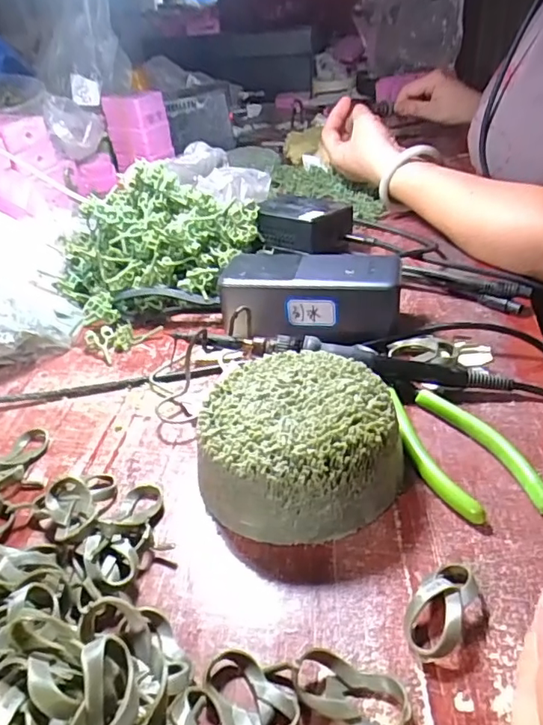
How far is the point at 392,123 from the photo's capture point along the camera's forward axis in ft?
2.487

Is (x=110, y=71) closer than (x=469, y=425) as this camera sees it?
No

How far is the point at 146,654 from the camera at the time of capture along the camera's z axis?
180 mm

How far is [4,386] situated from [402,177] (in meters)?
0.405

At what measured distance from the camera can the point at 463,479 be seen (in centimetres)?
29.3

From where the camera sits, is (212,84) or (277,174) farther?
(212,84)

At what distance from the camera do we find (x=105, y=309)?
0.434 meters

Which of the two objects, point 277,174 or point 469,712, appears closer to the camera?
point 469,712

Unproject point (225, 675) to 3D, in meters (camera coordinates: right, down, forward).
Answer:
(-0.018, 0.125, 0.221)

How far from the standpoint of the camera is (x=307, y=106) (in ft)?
3.178

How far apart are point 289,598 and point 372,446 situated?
0.078 metres

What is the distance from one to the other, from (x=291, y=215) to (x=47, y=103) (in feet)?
1.296

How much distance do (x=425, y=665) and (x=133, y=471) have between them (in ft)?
0.600

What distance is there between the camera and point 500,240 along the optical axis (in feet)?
1.505

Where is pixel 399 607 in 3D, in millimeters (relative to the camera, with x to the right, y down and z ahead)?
(55, 105, 237)

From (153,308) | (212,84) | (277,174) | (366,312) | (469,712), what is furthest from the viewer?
(212,84)

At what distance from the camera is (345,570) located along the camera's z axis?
0.255m

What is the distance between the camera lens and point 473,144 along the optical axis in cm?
55.0

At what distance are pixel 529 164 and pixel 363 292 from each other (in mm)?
262

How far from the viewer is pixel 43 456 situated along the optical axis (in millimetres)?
336

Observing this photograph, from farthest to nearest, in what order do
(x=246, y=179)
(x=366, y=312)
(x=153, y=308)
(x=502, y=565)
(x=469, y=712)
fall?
(x=246, y=179), (x=153, y=308), (x=366, y=312), (x=502, y=565), (x=469, y=712)

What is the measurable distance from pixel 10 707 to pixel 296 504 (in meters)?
0.134

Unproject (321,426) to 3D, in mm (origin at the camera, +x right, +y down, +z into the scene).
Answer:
(24, 31, 268)
